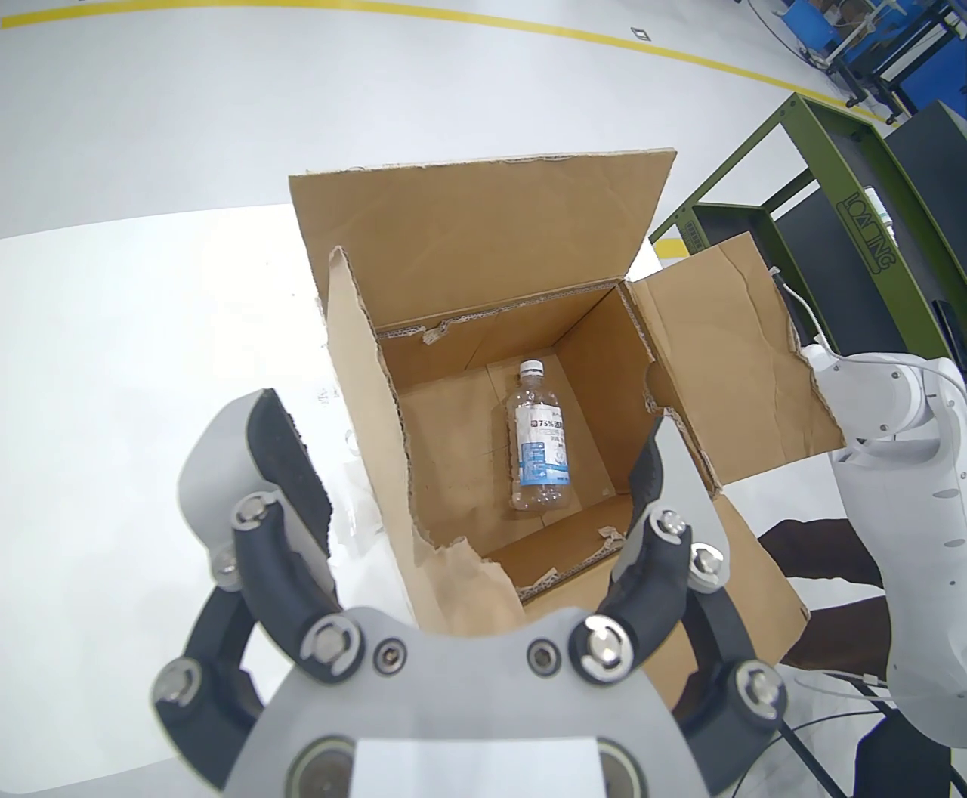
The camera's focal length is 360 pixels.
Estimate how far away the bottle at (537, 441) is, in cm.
43.1
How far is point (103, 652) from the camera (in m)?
0.304
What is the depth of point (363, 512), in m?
0.402
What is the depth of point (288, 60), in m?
1.300
